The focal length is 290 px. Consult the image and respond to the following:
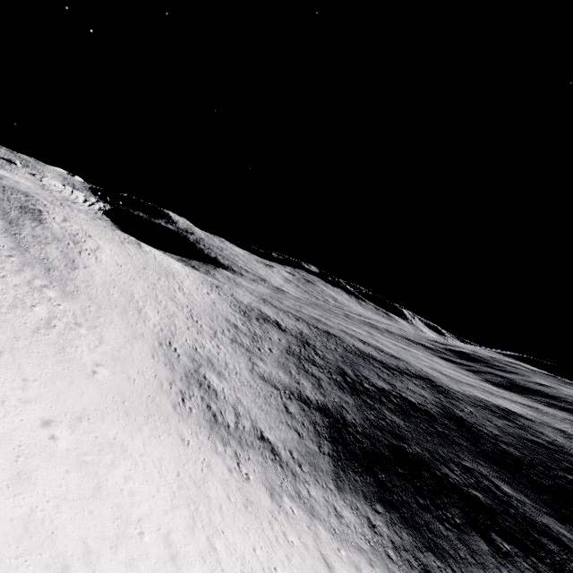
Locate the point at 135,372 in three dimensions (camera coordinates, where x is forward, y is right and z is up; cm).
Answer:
(2620, -1380, -782)

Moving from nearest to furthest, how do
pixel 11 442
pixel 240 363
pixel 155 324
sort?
pixel 11 442, pixel 155 324, pixel 240 363

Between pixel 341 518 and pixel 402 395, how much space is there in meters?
37.7

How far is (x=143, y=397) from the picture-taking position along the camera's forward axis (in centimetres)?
2408

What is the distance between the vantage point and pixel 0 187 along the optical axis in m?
35.8

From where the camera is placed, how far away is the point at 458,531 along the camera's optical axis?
1153 inches

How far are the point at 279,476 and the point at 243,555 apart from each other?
11671mm

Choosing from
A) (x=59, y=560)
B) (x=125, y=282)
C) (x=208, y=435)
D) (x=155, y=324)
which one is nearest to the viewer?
(x=59, y=560)

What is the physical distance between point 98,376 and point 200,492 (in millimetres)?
11352

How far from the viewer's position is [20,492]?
10195 mm

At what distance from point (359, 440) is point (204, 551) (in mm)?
29861

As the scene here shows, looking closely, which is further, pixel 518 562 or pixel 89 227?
pixel 89 227

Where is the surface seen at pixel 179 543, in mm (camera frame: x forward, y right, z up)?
(13547, -5059, -12129)

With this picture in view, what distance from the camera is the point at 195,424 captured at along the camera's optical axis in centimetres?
2619

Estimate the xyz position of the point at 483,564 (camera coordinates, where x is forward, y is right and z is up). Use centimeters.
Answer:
(2623, 1800, -2546)

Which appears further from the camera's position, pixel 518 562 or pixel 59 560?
pixel 518 562

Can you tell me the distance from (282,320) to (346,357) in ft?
63.4

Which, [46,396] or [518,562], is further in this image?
[518,562]

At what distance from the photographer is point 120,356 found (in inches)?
1036

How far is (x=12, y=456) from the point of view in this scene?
37.3ft

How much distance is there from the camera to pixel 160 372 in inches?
1142

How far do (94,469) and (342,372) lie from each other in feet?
164

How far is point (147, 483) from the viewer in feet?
52.6
